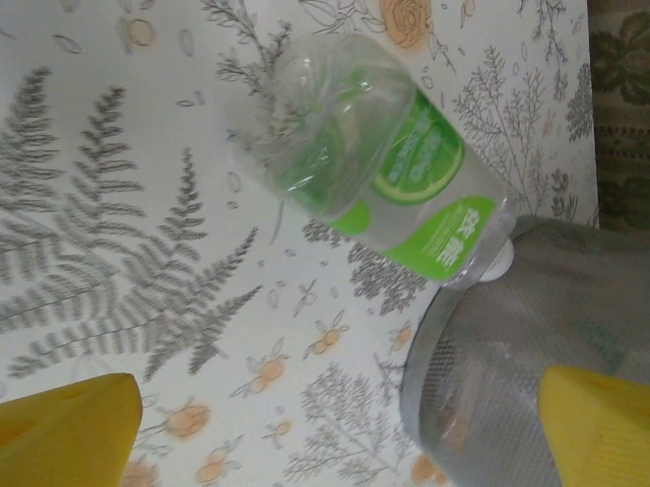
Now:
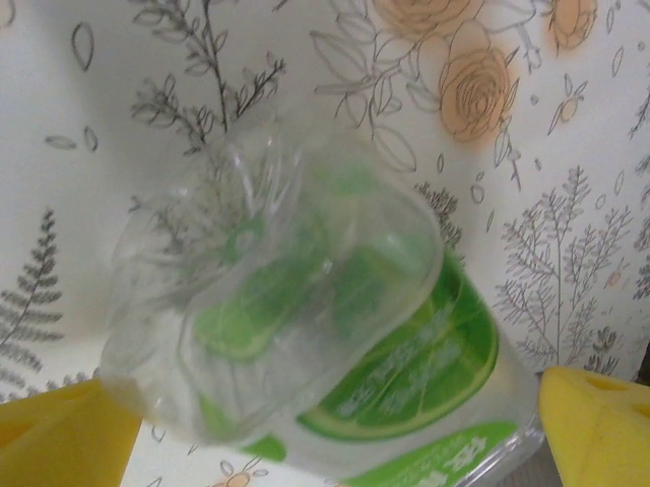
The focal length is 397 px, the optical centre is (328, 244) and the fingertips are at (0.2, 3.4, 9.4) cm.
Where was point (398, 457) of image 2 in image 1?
[428, 219]
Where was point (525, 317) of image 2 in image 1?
[492, 171]
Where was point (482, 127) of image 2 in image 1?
[416, 34]
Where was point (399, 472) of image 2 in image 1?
[432, 235]
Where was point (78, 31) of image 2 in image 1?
[184, 35]
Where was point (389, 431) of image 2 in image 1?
[418, 196]
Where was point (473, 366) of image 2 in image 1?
[451, 151]
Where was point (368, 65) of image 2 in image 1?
[336, 12]
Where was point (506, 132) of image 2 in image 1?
[433, 33]
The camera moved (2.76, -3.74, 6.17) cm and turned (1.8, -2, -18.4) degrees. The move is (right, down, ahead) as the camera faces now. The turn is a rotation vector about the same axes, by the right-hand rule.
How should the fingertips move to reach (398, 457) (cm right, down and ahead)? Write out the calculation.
In image 1: (428, 219)
Lens distortion: small
Without the rotation = (428, 219) rotated by (-1.8, 2, 18.4) degrees = (443, 266)
Disparity in y = 266 − 457 = -191 px
Pixels from centre = 266 − 244 = 22 px
Depth = (focal length × move down − pixels from centre × move ahead) ÷ disparity = (397 × (-3.74) − 22 × 6.17) ÷ (-191) = (-1484.78 − 135.74) ÷ (-191) = -1620.52 ÷ (-191) = 8.5 cm
Right of the camera = (x − centre x) × depth ÷ focal length = (398 − 328) × 8.5 ÷ 397 = 1.5 cm
Down from the camera = (y − centre y) × depth ÷ focal length = (457 − 244) × 8.5 ÷ 397 = 4.6 cm
From the fingertips = (right, down, depth) − fingertips = (1.5, 4.6, 8.5) − (0.2, 3.4, 9.4) = (1.3, 1.2, -0.9) cm
Would the fingertips close on that exact spot? yes
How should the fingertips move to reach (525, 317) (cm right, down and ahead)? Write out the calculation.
In image 1: (492, 171)
Lens distortion: small
Without the rotation = (492, 171) rotated by (-1.8, 2, 18.4) degrees = (521, 241)
Disparity in y = 241 − 317 = -76 px
Pixels from centre = 241 − 244 = -3 px
Depth = (focal length × move down − pixels from centre × move ahead) ÷ disparity = (397 × (-3.74) − (-3) × 6.17) ÷ (-76) = (-1484.78 − (-18.51)) ÷ (-76) = -1466.27 ÷ (-76) = 19.3 cm
Right of the camera = (x − centre x) × depth ÷ focal length = (525 − 328) × 19.3 ÷ 397 = 9.6 cm
Down from the camera = (y − centre y) × depth ÷ focal length = (317 − 244) × 19.3 ÷ 397 = 3.5 cm
From the fingertips = (right, down, depth) − fingertips = (9.6, 3.5, 19.3) − (0.2, 3.4, 9.4) = (9.4, 0.1, 9.9) cm
Would the fingertips close on that exact spot? no
